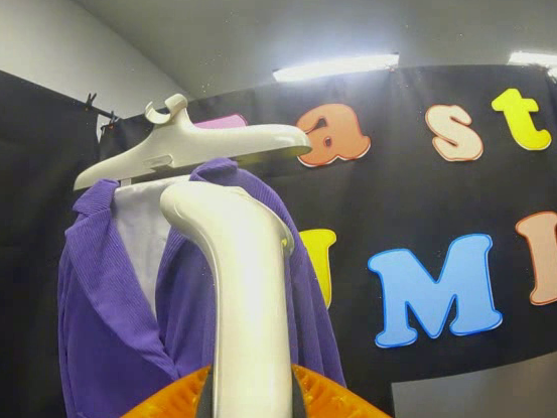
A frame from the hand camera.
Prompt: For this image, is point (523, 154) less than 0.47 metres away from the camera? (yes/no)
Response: no

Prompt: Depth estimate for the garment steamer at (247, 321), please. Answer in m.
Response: Relative to the camera, the garment steamer at (247, 321) sits at a depth of 0.115 metres.

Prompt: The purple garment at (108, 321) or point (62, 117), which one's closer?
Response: Between point (62, 117) and the purple garment at (108, 321), the one more in the foreground is the purple garment at (108, 321).

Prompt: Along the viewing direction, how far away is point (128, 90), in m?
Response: The estimated depth of point (128, 90) from the camera is 2.081 metres.

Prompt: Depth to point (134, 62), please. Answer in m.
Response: Relative to the camera, point (134, 62) sits at a depth of 2.242 metres.

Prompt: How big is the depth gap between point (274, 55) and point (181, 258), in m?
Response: From the viewpoint, point (274, 55) is farther than point (181, 258) by approximately 2.388 metres.

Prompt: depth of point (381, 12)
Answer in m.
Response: The range from the camera to point (381, 12) is 2.103 metres.

